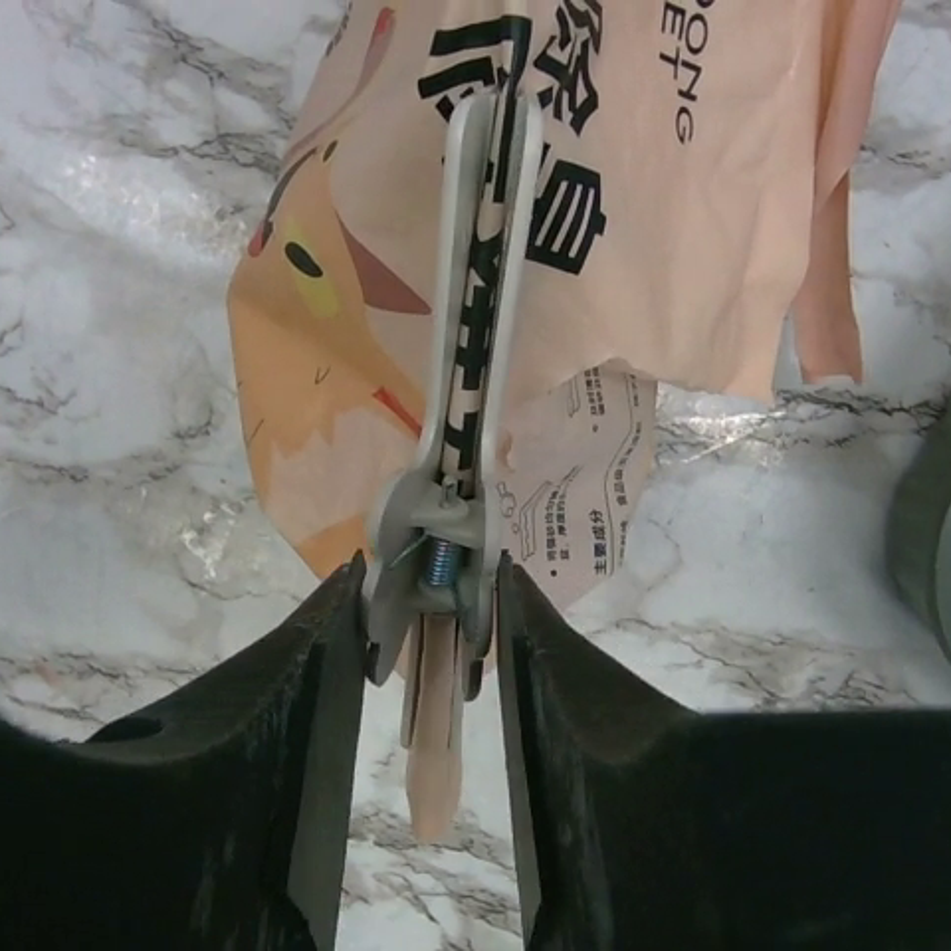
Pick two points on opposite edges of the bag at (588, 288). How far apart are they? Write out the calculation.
Physical span ≈ 15.6 cm
Edge pixels: (247, 253), (852, 315)
Span in the image = √((852 - 247)² + (315 - 253)²) = 608 px
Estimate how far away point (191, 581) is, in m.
0.30
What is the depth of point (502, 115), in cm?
11.1
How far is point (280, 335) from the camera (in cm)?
20.4
